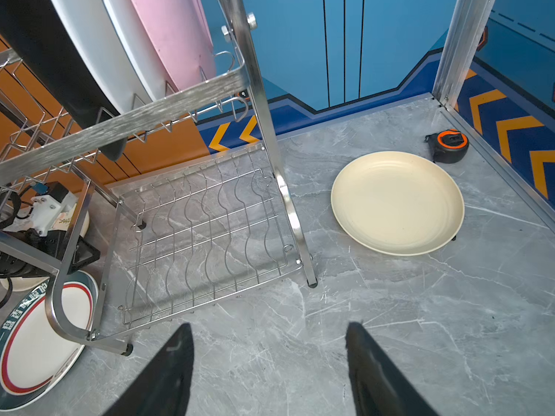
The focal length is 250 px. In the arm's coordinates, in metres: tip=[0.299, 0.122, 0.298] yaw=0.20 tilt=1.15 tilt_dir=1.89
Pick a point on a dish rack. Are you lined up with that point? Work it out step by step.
Dish rack: at (205, 222)
Spot straight below the gripper: (325, 382)
Gap right in the picture ≈ -0.206 m
Gap up in the picture ≈ 0.253 m
Picture right, in the arm's axes = (cos(yaw), sin(yaw)) = (cos(0.20), sin(0.20)) = (0.980, 0.199)
Picture up, in the arm's axes = (-sin(yaw), cos(yaw)) = (-0.199, 0.980)
Move = gap right × picture right + gap up × picture up = -0.206 × (0.980, 0.199) + 0.253 × (-0.199, 0.980) = (-0.252, 0.207) m
Target = tip + move = (0.299, 0.122) + (-0.252, 0.207) = (0.047, 0.329) m
Length of the move = √((-0.252)² + 0.207²) = 0.326 m
Lined up (within 0.02 m)? 0.326 ≥ 0.02, so no
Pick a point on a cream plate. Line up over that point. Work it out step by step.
Cream plate: at (397, 198)
Spot straight below the gripper: (325, 382)
Gap right in the picture ≈ 0.159 m
Gap up in the picture ≈ 0.245 m
Picture right, in the arm's axes = (cos(yaw), sin(yaw)) = (cos(0.20), sin(0.20)) = (0.980, 0.199)
Picture up, in the arm's axes = (-sin(yaw), cos(yaw)) = (-0.199, 0.980)
Move = gap right × picture right + gap up × picture up = 0.159 × (0.980, 0.199) + 0.245 × (-0.199, 0.980) = (0.107, 0.272) m
Target = tip + move = (0.299, 0.122) + (0.107, 0.272) = (0.406, 0.394) m
Length of the move = √(0.107² + 0.272²) = 0.292 m
Lined up before the move (within 0.02 m)? 0.292 ≥ 0.02, so no
